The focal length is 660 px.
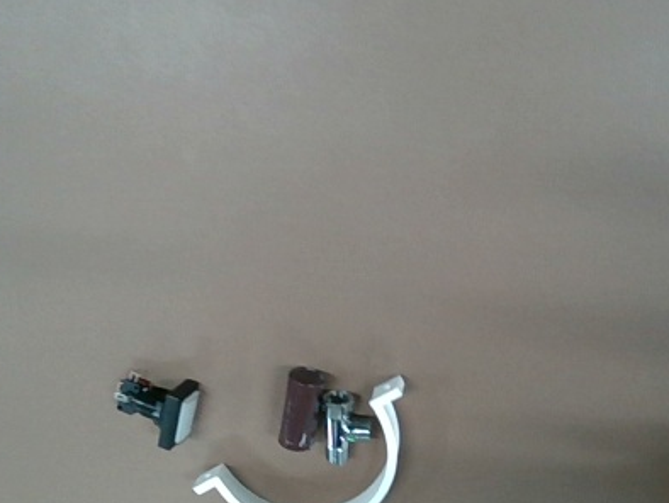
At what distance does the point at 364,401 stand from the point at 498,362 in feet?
0.363

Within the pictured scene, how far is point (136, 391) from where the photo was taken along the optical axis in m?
0.533

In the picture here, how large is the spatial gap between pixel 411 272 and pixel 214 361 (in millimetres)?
175

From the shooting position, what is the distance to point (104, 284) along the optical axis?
0.528m

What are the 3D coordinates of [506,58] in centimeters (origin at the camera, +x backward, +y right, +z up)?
(-44.6, 11.6, 12.8)

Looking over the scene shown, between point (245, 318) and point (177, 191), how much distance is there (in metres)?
0.110

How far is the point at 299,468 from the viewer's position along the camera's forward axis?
0.545 metres

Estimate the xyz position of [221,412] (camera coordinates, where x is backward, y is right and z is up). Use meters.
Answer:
(-0.542, -0.094, -0.134)

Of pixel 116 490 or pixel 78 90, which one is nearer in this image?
pixel 78 90

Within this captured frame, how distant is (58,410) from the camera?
563 mm

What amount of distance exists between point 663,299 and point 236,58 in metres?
0.351

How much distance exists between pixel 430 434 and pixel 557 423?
0.101 meters

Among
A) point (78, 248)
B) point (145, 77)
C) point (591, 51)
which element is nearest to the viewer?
point (591, 51)

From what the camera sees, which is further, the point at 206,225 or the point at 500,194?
the point at 206,225

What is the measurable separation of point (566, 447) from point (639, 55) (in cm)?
29.5

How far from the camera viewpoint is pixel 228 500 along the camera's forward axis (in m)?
0.538

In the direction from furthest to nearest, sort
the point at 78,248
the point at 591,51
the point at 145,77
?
the point at 78,248 > the point at 145,77 > the point at 591,51

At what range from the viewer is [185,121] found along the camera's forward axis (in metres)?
0.487

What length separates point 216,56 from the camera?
1.552 feet

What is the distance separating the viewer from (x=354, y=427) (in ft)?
1.679

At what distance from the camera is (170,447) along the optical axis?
0.523 m

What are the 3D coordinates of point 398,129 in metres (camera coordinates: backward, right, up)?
(-0.468, 0.045, 0.084)

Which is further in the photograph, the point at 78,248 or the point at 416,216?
the point at 78,248
